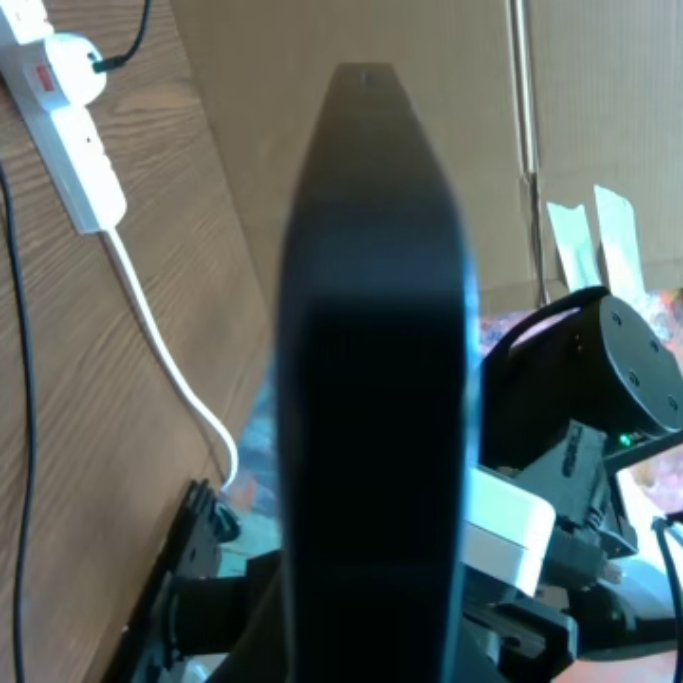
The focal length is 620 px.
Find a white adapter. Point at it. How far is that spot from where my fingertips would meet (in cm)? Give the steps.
Where the fingertips would meet: at (367, 561), depth ≈ 9.5 cm
White adapter: at (44, 57), depth ≈ 43.9 cm
Ahead = object depth − fingertip depth = 43.9 − 9.5 = 34.4 cm
Right of the fingertips ≈ -23.5 cm
Down from the fingertips ≈ -23.9 cm
Total distance = √(ahead² + right² + down²) = √(34.4² + (-23.5)² + (-23.9)²) = 48.0 cm
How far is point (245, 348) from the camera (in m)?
0.875
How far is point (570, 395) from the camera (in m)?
0.228
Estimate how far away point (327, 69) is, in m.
0.810
